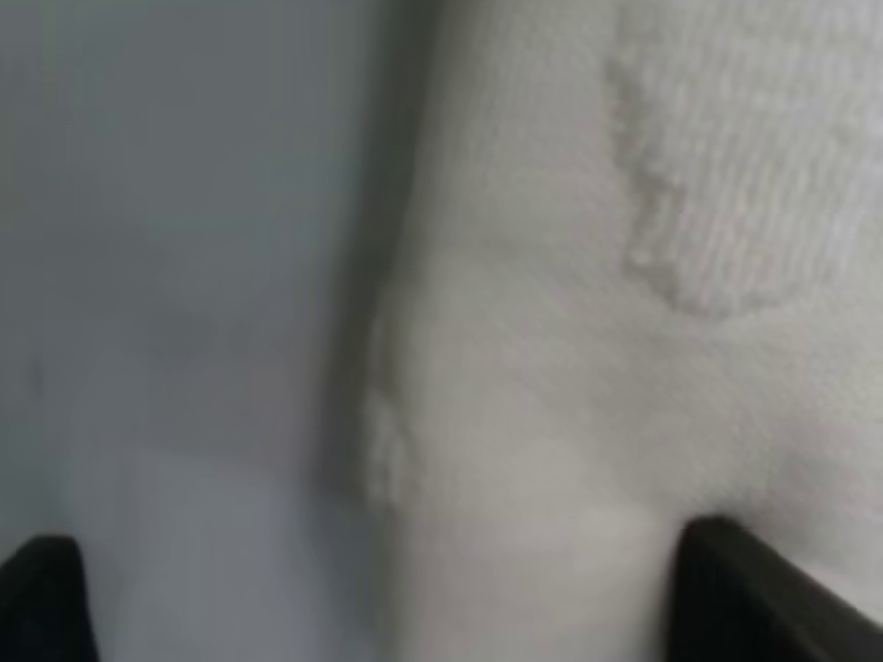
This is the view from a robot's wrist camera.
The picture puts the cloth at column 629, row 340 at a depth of 3.6 inches.
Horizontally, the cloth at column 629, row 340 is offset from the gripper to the right.
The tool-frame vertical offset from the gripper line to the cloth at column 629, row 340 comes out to 1.4 inches up.
